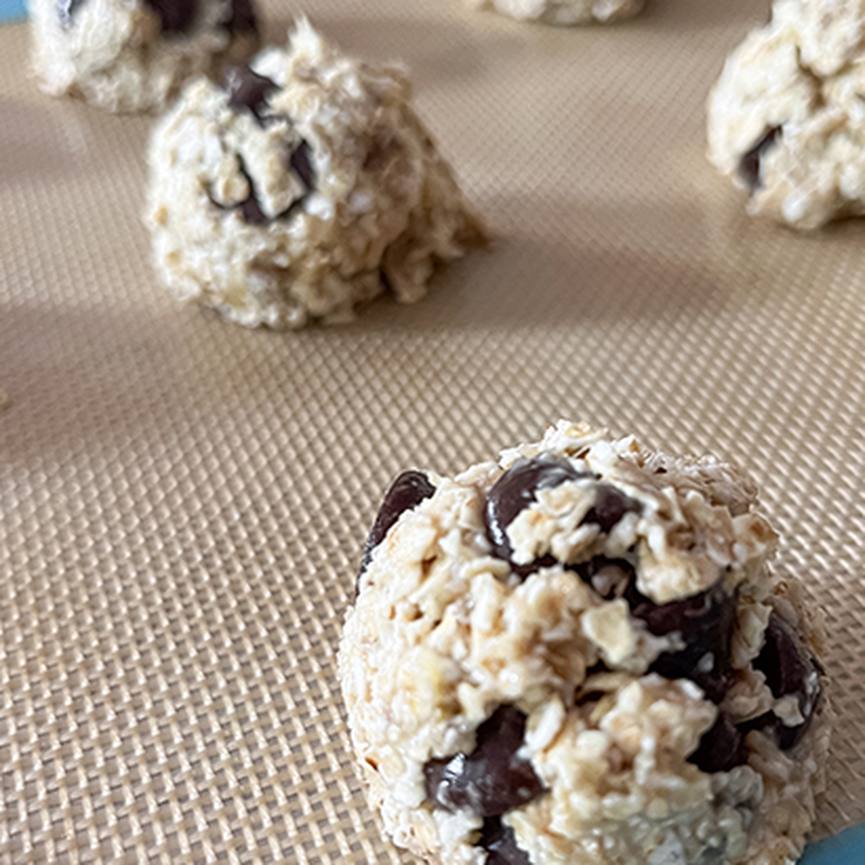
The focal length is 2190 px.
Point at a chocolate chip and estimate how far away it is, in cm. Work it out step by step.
Location: (788, 678)
Edge pixels: (781, 619), (792, 746)
Size in pixels = √((792 − 781)² + (746 − 619)²) = 127 px
True size ≈ 1.2 cm
Depth = focal length × true size ÷ size in pixels = 2190 × 1.2 ÷ 127 = 20.7 cm
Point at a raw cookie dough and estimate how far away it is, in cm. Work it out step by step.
Location: (588, 680)
Edge pixels: (386, 499), (794, 861)
Size in pixels = √((794 − 386)² + (861 − 499)²) = 545 px
True size ≈ 4.8 cm
Depth = focal length × true size ÷ size in pixels = 2190 × 4.8 ÷ 545 = 19.3 cm
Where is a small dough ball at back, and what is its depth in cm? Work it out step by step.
Location: (302, 190)
Edge pixels: (150, 190), (457, 186)
Size in pixels = √((457 − 150)² + (190 − 186)²) = 307 px
True size ≈ 3.9 cm
Depth = focal length × true size ÷ size in pixels = 2190 × 3.9 ÷ 307 = 27.8 cm
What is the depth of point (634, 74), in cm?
36.1
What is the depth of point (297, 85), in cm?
28.0
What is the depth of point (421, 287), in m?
0.293
